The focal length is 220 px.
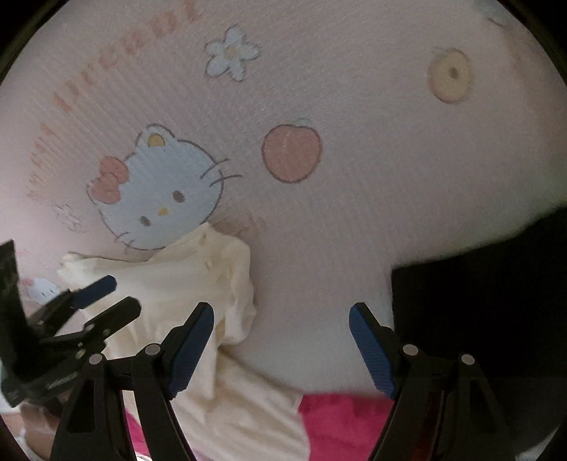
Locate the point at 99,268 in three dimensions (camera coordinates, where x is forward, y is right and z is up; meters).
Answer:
(0.284, -0.326, -0.051)

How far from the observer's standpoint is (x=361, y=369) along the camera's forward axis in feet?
0.655

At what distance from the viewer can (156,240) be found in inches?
9.87

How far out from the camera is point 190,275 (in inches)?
9.87

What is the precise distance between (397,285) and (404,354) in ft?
0.445

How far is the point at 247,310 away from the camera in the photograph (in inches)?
8.59

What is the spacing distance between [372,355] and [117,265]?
1.214 feet

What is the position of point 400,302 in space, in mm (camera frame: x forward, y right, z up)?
(182, 114, -60)

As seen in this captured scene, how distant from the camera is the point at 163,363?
0.063 metres

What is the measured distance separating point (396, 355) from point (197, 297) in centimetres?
23.2

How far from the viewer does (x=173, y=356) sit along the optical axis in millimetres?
66

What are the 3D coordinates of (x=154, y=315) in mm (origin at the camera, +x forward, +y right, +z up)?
(248, -174, -103)

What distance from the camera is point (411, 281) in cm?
17.8

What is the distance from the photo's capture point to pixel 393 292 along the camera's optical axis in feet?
0.612

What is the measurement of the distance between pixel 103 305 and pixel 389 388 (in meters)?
0.406

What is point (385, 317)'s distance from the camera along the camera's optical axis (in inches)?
7.48
